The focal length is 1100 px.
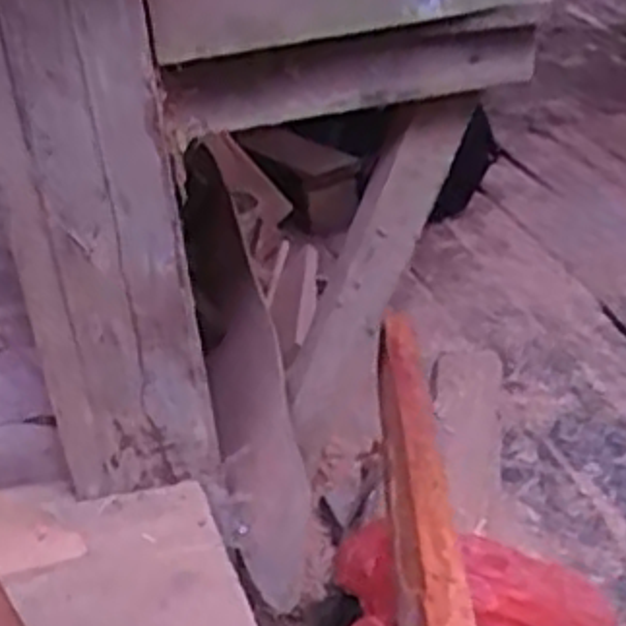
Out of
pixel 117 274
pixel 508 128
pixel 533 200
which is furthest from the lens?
pixel 508 128

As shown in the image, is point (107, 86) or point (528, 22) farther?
point (528, 22)

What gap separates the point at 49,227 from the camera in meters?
0.79

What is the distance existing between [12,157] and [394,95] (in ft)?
1.01

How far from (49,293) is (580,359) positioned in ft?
3.81

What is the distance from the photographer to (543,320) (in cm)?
191.7

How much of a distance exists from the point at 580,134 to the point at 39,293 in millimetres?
2125

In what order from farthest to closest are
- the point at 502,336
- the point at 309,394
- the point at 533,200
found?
1. the point at 533,200
2. the point at 502,336
3. the point at 309,394

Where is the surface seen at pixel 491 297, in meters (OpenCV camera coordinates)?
(0.322, -0.027, 2.019)

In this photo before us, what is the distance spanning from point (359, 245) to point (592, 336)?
1.02 m

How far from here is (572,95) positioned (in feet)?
9.32

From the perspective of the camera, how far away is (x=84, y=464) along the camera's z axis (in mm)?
891

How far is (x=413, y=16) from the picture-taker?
0.84 metres

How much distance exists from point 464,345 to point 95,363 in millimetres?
1027

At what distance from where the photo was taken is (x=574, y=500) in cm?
148.1

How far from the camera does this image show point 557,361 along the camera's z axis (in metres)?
1.81

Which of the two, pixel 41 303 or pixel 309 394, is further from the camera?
pixel 309 394

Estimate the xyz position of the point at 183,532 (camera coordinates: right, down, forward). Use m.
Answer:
(-0.104, 0.175, 0.868)

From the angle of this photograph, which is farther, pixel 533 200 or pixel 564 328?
pixel 533 200

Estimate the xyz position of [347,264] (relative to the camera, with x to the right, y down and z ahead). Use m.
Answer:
(0.032, -0.044, 1.010)

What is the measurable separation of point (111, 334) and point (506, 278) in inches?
50.88

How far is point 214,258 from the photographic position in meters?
1.16

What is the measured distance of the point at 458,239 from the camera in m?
2.16
